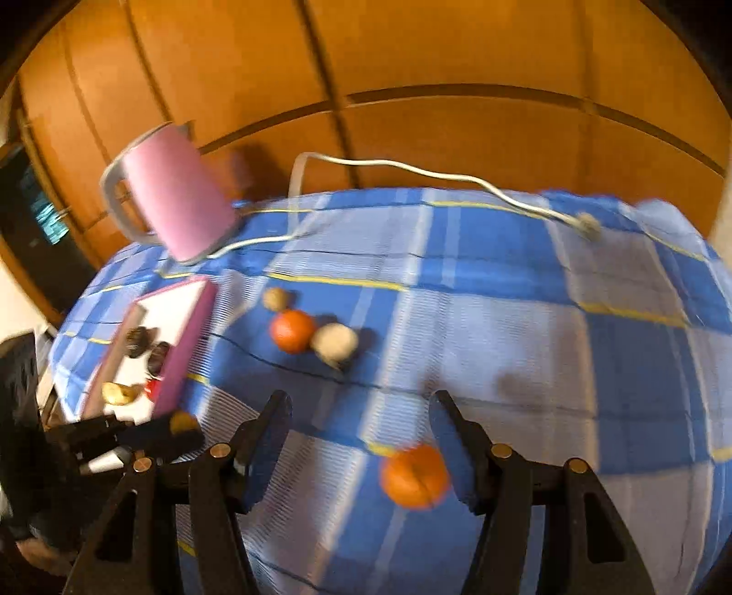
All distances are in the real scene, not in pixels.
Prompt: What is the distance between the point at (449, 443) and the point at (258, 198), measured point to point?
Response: About 578 millimetres

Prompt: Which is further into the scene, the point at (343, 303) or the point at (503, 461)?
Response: The point at (343, 303)

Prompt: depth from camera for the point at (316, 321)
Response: About 269 millimetres

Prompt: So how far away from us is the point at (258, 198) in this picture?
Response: About 521 millimetres

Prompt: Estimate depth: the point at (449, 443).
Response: About 88 millimetres

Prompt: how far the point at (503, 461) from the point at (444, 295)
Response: About 201 millimetres

